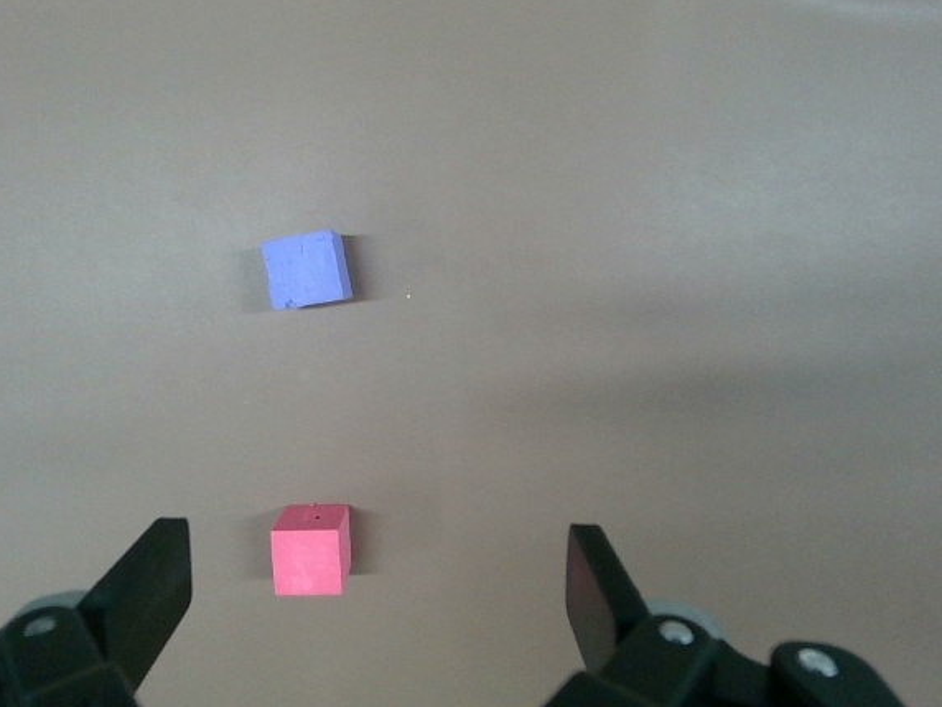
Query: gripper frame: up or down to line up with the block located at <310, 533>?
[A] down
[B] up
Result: A
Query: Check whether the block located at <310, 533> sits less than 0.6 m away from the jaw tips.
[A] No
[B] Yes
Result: B
